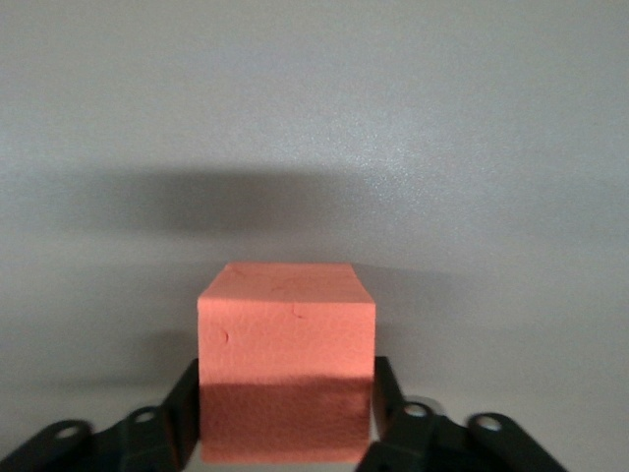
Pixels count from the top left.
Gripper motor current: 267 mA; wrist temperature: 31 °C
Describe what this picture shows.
A black robot gripper holds an orange-red block over a plain grey surface with soft shadows on it.
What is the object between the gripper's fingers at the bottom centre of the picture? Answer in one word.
Block
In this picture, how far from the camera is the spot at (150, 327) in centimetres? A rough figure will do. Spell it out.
nineteen centimetres
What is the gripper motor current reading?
267 mA
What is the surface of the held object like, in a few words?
Slightly bumpy with small nicks
